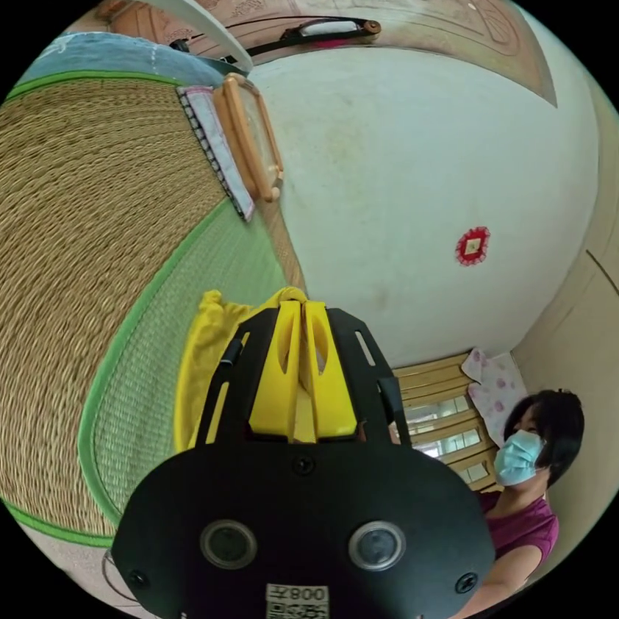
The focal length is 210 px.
Work out how far point column 459, row 312 is from the camera's viewpoint.
=> 1.54 m
What's the distance from my viewpoint to point column 422, row 325?
=> 1.69 m
From the camera's point of view, how much farther is point column 437, row 379 than point column 331, row 204?
=> 1.08 m
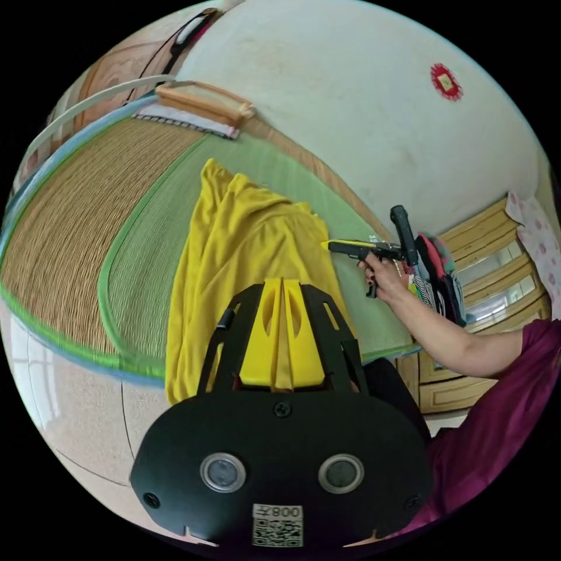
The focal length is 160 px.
Work out how far point column 339, row 191 is from the camera's viewpoint.
=> 0.84 m
What's the distance from my viewpoint to point column 219, row 265?
=> 0.23 m
From the camera's point of view, how much farther is point column 315, row 243 than point column 246, row 374?
=> 0.37 m
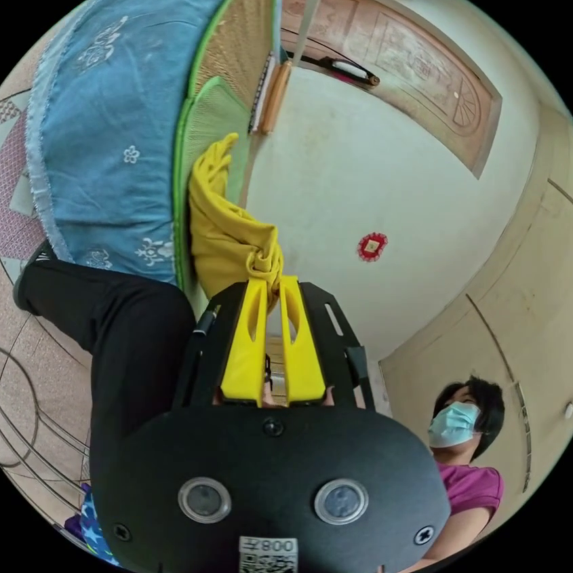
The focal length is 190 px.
Work out how far point column 334, row 442 is from the camera's viewpoint.
=> 0.04 m
What's the distance from my viewpoint to point column 357, row 420?
=> 0.05 m
